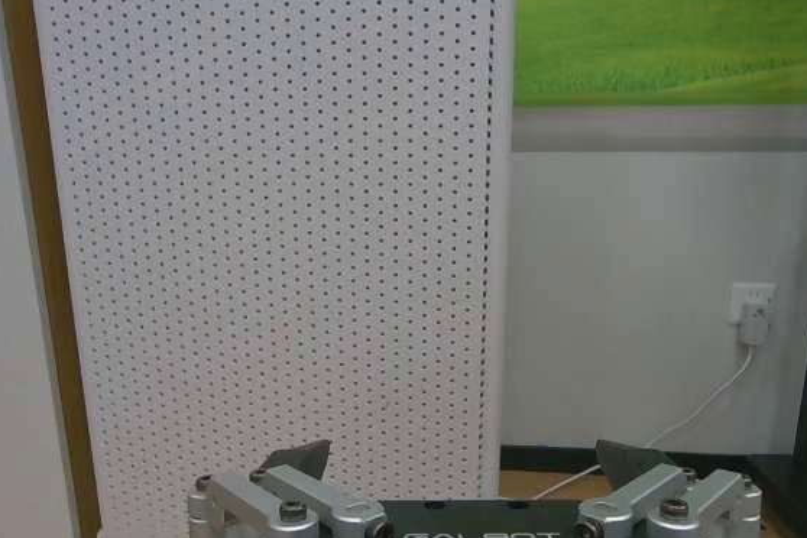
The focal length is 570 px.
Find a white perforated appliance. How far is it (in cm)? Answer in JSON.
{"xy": [272, 240], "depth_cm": 67.8}
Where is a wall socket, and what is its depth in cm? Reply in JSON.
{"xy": [751, 313], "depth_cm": 112.5}
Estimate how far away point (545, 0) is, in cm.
106.4
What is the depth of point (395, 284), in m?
0.68
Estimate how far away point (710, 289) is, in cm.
115.2
